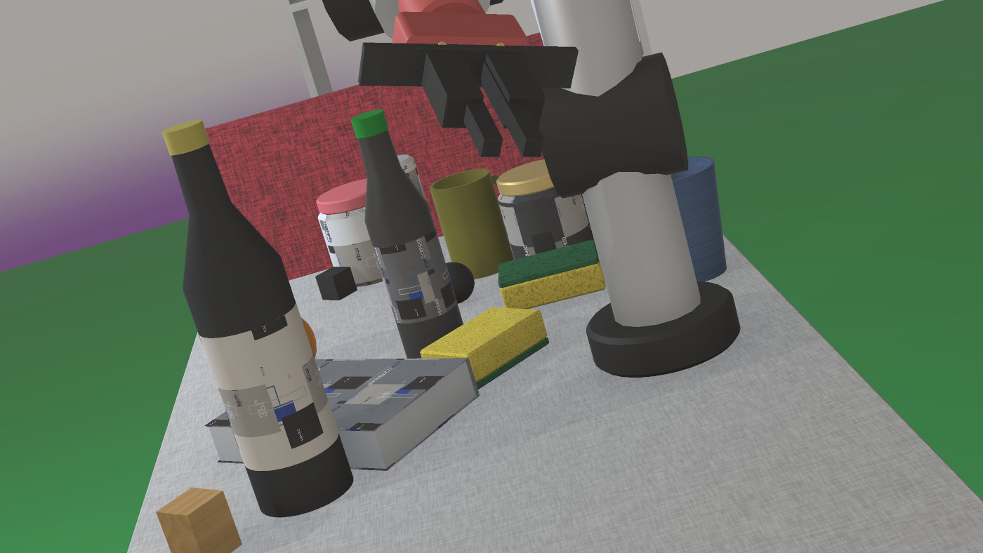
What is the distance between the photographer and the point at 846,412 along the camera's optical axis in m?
1.04

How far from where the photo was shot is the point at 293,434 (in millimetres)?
1108

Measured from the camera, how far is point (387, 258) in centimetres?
134.5

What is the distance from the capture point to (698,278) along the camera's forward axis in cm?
137.3

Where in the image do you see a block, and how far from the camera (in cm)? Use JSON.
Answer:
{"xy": [199, 523], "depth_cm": 107.2}

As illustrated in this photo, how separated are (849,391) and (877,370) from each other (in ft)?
6.25

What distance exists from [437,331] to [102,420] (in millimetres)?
2747

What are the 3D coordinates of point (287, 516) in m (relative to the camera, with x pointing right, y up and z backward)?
(-0.154, -0.182, -1.128)

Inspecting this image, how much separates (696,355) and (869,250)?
2489 millimetres

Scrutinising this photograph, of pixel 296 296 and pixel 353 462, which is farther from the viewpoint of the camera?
pixel 296 296

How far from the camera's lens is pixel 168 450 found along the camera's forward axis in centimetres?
133.4

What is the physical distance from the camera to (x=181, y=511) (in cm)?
107.3

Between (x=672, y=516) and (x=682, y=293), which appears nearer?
(x=672, y=516)

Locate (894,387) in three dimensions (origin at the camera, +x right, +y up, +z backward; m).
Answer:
(0.762, -0.210, -2.812)

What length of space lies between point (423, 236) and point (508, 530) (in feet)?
1.31

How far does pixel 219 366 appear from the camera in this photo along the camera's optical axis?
1.10 metres

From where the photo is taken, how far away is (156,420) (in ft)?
12.43

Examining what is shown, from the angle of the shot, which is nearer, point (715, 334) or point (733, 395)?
point (733, 395)
